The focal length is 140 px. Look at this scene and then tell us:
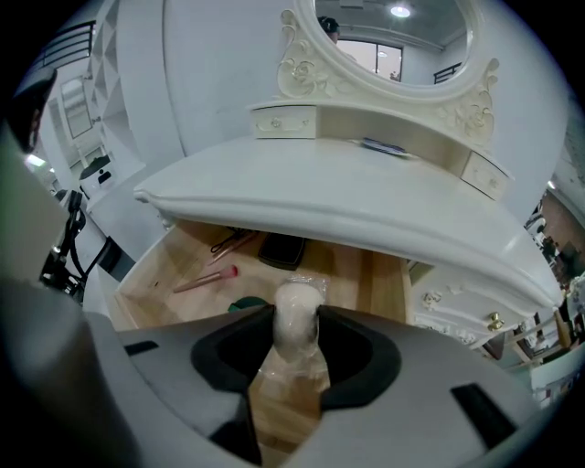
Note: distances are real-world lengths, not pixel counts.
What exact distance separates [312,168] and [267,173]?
5.0 centimetres

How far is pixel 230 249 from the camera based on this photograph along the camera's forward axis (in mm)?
232

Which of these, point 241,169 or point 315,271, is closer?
point 241,169

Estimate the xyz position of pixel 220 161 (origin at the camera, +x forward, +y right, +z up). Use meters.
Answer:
(0.194, -0.120, 0.125)

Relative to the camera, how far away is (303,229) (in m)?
0.096

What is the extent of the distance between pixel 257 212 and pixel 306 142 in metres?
0.261

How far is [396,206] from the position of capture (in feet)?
0.310

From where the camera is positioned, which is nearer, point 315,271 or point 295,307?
point 295,307

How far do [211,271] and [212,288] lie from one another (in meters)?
0.032

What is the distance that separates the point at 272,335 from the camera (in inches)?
3.73

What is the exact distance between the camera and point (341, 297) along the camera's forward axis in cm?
17.8

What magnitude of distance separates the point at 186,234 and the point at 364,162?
29.6 cm

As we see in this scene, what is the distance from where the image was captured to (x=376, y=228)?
83 millimetres

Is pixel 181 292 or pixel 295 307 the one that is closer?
pixel 295 307

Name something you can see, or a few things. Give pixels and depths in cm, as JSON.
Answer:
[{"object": "black case", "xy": [282, 249], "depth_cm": 22.0}, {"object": "open drawer", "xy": [366, 274], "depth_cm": 19.6}, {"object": "pink-tipped brush", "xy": [206, 279], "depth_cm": 18.9}]

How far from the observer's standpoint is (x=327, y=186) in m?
0.114

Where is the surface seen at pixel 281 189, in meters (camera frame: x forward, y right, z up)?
(0.110, -0.011, 0.039)

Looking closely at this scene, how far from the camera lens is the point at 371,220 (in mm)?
85
